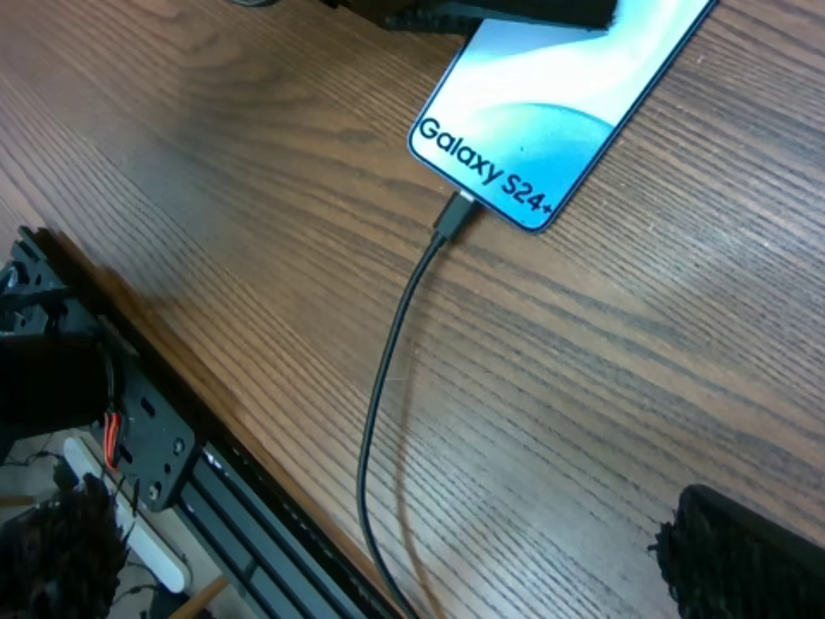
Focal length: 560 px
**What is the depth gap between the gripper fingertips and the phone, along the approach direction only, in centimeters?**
19.4

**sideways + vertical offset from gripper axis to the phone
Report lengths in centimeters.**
right: 5.9, up: 5.7

